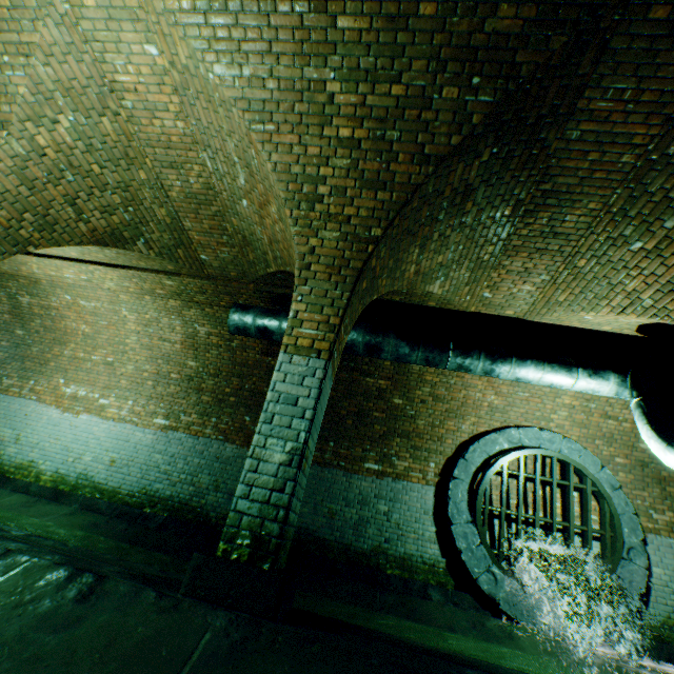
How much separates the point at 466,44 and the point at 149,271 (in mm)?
6437

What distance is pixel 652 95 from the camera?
3.00 meters

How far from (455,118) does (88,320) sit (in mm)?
9308

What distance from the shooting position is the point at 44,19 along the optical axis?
343 centimetres

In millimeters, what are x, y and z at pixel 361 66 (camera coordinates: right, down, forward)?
(229, -2503, 3123)

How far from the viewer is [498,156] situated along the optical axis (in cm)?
353

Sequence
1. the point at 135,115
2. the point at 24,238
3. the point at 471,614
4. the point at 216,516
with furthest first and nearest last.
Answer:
1. the point at 216,516
2. the point at 471,614
3. the point at 24,238
4. the point at 135,115

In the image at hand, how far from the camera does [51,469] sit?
24.5 feet

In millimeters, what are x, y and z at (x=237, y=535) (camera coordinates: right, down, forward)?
(-681, 1359, 2307)

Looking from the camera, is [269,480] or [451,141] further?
[451,141]

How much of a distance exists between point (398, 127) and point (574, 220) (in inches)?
99.9

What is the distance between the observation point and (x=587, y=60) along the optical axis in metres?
2.88

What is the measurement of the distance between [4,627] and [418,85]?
4.65 meters

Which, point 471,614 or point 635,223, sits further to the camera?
point 471,614

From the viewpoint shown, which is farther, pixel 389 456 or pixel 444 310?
pixel 389 456

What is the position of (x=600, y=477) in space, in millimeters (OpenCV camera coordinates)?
(5177, 2759, 6613)

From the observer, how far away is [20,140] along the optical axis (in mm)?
4125

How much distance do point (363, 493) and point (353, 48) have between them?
7044mm

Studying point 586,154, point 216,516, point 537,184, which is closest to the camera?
point 586,154

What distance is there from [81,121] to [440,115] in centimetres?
433

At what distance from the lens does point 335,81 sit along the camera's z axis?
3.22 m

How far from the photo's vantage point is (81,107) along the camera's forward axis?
161 inches

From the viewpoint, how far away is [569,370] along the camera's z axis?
5.43 metres
